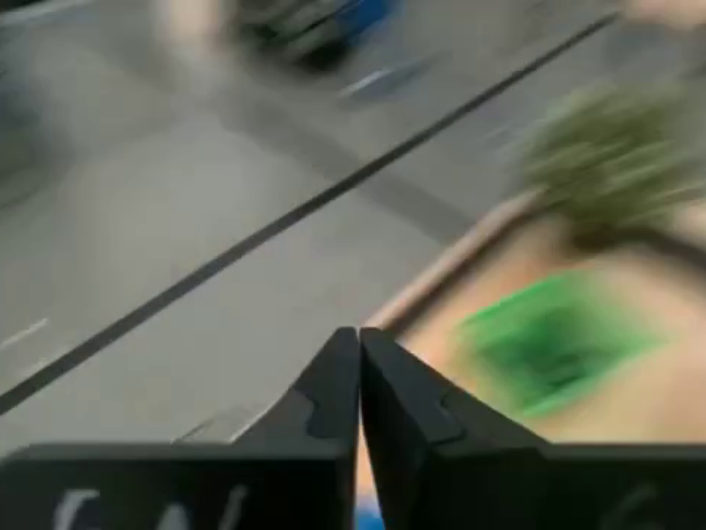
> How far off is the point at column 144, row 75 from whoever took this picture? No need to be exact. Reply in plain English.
It's roughly 289 centimeters from the lens.
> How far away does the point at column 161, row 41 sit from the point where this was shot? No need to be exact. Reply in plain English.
322 centimeters, roughly.
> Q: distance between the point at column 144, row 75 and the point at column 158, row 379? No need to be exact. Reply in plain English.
approx 222 centimeters
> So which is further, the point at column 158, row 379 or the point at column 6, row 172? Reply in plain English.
The point at column 6, row 172 is the farther one.
